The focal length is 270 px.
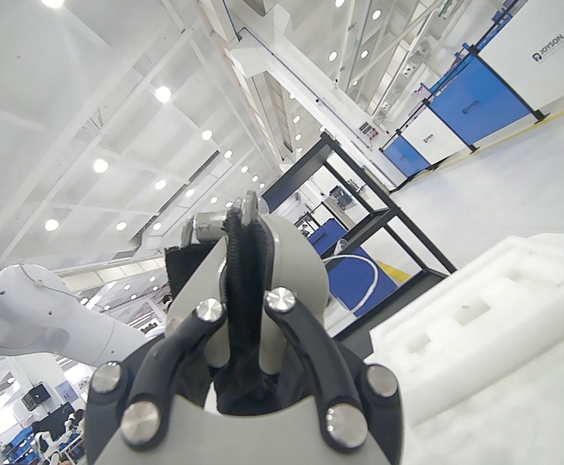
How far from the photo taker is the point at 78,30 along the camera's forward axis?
8.859ft

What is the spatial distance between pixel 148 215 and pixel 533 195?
6.703 metres

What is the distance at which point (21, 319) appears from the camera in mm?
347

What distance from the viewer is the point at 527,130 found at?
10.861 feet

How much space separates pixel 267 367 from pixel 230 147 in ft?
23.815

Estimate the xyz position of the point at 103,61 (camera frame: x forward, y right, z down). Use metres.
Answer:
(3.207, -2.283, -2.190)

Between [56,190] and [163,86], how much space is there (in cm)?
235.8

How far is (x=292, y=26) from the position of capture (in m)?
4.700

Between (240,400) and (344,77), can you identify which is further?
(344,77)

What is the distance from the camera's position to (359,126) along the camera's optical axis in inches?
174.21

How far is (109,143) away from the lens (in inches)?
162.84

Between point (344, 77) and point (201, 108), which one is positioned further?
point (344, 77)

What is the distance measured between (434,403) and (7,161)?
15.944ft

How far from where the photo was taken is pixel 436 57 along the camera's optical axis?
5970mm

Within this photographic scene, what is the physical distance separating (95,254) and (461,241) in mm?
6645

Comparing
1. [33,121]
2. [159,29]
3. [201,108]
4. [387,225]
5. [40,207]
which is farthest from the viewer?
[201,108]

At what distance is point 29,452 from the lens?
3.088m

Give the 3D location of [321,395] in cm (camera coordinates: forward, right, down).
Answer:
(6.6, 0.9, 4.0)

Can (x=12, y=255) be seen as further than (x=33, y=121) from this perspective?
Yes

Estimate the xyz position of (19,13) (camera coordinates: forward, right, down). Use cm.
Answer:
(221.8, -253.8, -216.0)

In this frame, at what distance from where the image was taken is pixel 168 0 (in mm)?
3236

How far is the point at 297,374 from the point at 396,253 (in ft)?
11.548

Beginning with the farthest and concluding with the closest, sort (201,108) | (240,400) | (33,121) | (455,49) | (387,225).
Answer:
1. (455,49)
2. (201,108)
3. (33,121)
4. (387,225)
5. (240,400)
